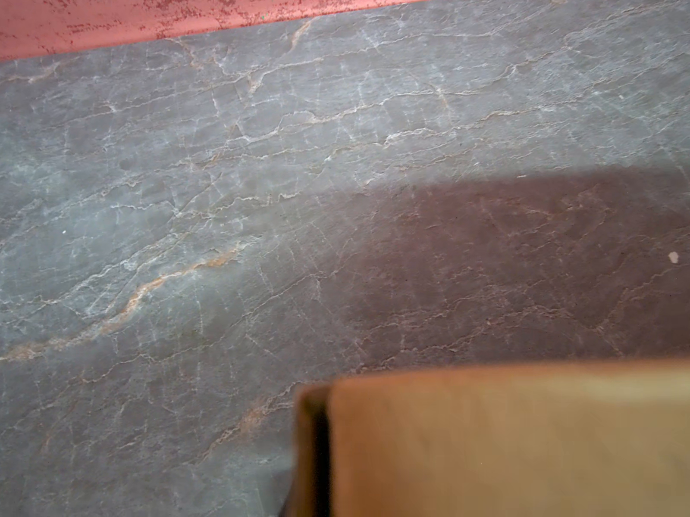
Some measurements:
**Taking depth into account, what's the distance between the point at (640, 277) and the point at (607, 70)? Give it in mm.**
175

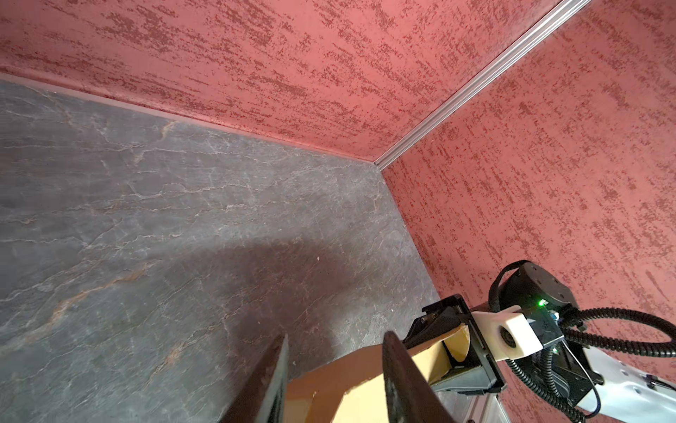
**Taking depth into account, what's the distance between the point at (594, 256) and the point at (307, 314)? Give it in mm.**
714

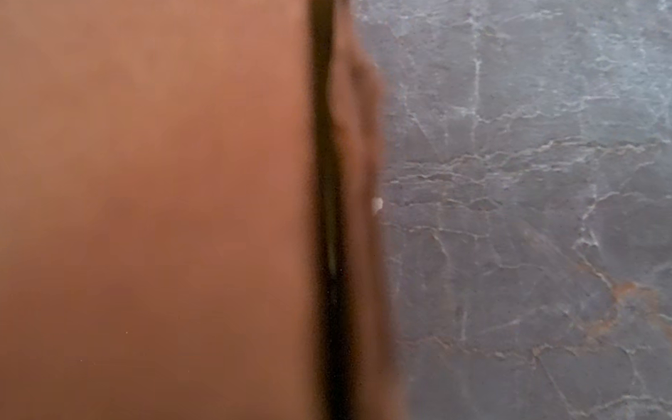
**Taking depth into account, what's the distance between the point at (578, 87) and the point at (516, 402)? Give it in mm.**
114

